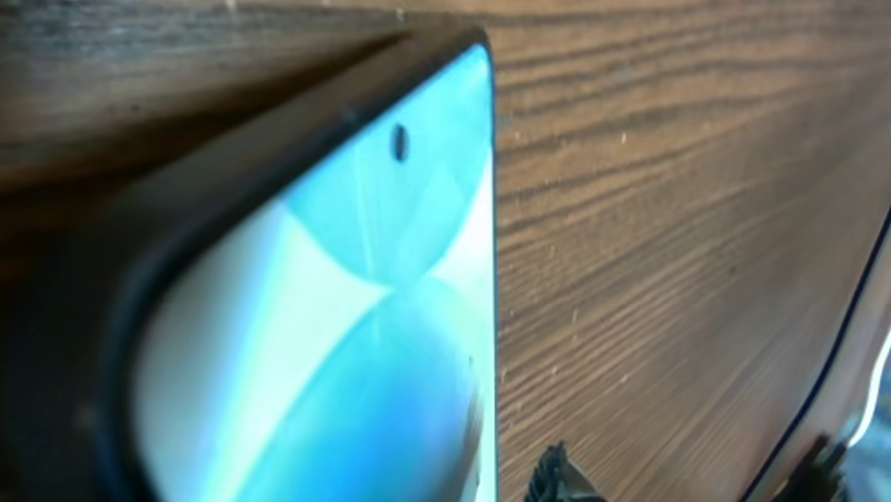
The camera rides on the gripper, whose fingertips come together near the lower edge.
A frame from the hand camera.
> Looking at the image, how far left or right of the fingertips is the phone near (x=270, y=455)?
Just about 1.2 centimeters to the left.
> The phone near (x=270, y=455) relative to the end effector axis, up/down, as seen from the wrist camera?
2.9 centimeters up in the tool frame.
